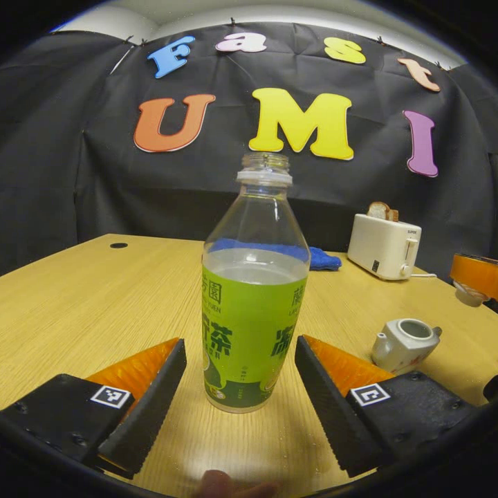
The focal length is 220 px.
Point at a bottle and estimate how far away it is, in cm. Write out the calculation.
Location: (255, 253)
Edges: (202, 282), (306, 282)
Size in the image = 306 - 202 = 104 px
Physical size ≈ 5.3 cm
Distance from the camera = focal length * physical size / size in the image = 220 * 5.3 / 104 = 11.2 cm
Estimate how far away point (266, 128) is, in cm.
55.2
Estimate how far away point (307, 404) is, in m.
0.137
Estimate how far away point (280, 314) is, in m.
0.107
